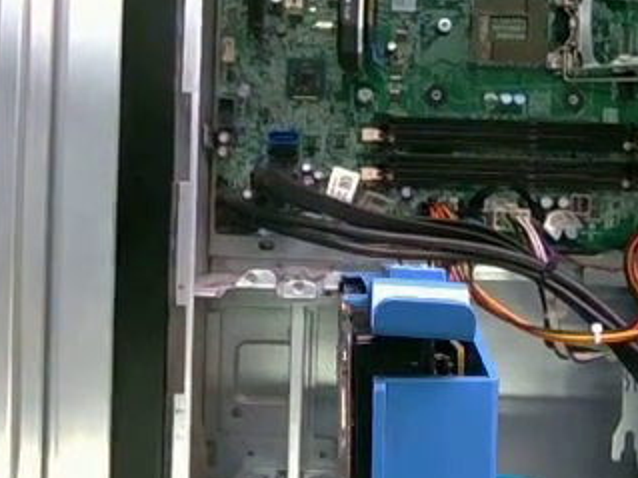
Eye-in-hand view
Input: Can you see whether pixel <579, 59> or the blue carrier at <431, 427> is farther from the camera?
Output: Pixel <579, 59>
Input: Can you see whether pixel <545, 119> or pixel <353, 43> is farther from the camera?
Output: Pixel <545, 119>
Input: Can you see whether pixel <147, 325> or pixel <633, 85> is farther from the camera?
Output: Pixel <633, 85>
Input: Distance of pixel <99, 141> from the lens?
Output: 18.0 inches
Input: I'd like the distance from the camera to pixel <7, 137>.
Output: 18.2 inches
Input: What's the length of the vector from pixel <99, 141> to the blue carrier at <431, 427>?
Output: 14.4 inches
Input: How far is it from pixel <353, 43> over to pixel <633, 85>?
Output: 6.6 inches
